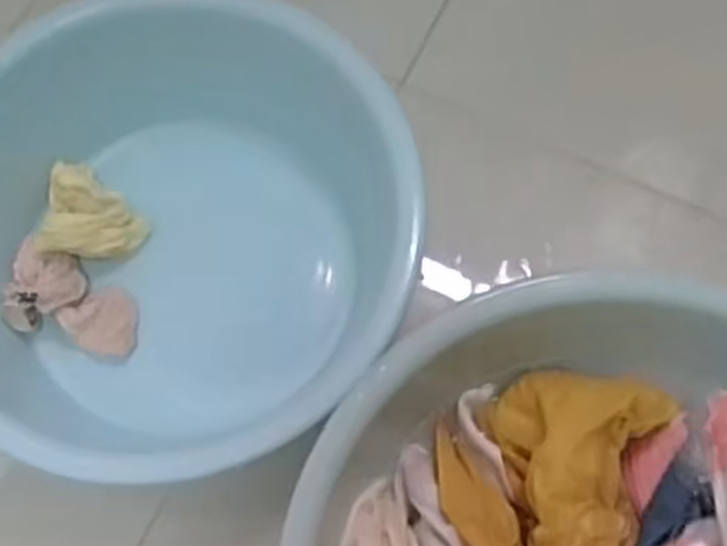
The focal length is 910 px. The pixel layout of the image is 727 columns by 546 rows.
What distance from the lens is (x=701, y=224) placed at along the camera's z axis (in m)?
0.655

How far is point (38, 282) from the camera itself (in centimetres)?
60.3

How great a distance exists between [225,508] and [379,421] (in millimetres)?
163

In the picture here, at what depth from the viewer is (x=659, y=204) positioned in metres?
0.662

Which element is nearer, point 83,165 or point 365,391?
point 365,391

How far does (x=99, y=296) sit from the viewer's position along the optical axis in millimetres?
619

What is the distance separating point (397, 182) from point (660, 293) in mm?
159

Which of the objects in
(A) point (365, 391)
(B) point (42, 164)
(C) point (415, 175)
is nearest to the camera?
(A) point (365, 391)

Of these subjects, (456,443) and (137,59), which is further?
(137,59)

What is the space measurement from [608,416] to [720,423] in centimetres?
19.3

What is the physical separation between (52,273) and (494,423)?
0.310 metres

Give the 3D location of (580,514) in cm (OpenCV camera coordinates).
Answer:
(11.2, 12.5, 47.6)

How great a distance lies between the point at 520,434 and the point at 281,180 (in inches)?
9.84

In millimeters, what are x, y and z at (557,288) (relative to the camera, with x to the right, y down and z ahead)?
(106, 9, 509)

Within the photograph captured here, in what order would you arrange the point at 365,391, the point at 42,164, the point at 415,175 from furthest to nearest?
the point at 42,164, the point at 415,175, the point at 365,391

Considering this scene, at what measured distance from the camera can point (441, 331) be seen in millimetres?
501

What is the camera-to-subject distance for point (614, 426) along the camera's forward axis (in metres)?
0.498

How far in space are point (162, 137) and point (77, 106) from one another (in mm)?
63

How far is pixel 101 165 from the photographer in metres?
0.645

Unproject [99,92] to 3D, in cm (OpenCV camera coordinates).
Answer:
(-17.8, -12.2, 60.5)

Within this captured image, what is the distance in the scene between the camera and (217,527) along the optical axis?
1.976 feet

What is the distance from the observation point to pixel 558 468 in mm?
474
